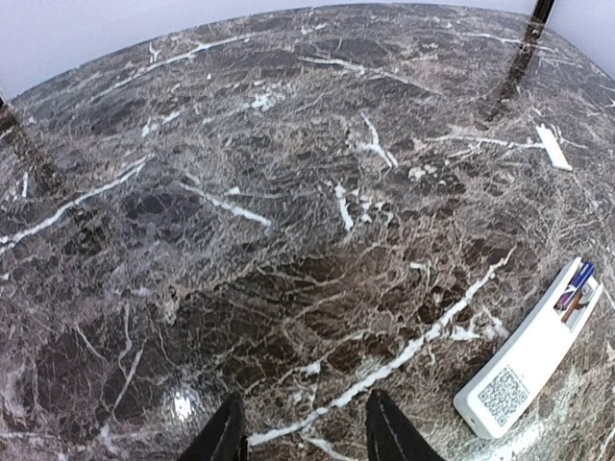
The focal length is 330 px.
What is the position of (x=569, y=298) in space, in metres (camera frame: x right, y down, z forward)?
(0.185, 0.046, 0.170)

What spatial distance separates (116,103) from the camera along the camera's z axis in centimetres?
31.9

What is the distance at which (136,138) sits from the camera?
0.283 m

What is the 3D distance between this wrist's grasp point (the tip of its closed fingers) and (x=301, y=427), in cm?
8.6

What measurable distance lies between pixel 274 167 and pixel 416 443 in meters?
0.224

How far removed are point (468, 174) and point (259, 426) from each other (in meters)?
0.246

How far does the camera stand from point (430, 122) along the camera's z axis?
11.25 inches

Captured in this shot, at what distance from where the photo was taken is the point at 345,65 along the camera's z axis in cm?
33.8

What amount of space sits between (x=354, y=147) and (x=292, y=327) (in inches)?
6.16

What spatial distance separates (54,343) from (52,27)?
477 millimetres

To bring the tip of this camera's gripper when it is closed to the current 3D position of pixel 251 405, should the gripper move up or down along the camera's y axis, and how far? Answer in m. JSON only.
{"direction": "down", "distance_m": 0.044}

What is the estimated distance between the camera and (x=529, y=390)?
0.142 meters

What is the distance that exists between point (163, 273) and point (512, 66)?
50.0 centimetres

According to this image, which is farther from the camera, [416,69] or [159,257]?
[416,69]

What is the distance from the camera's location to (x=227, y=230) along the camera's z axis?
0.226 metres

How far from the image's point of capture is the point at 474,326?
18.6 centimetres

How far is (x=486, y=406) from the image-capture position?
0.141 metres

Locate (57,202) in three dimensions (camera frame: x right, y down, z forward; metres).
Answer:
(-0.223, -0.027, 0.246)

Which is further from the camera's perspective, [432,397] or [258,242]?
[258,242]

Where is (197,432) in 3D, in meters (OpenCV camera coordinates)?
(-0.058, 0.114, 0.157)

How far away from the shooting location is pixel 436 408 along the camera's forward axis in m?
0.161

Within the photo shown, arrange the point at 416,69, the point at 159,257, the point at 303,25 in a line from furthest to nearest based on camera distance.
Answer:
the point at 303,25 → the point at 416,69 → the point at 159,257

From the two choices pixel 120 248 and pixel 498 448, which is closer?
pixel 498 448

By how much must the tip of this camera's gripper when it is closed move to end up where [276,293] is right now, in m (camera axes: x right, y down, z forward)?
(-0.017, -0.016, 0.110)

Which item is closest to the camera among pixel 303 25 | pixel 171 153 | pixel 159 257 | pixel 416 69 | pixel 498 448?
pixel 498 448

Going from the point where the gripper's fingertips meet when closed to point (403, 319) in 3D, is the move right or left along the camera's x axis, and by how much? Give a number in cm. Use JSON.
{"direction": "right", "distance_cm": 6.1}

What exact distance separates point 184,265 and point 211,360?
6.7 cm
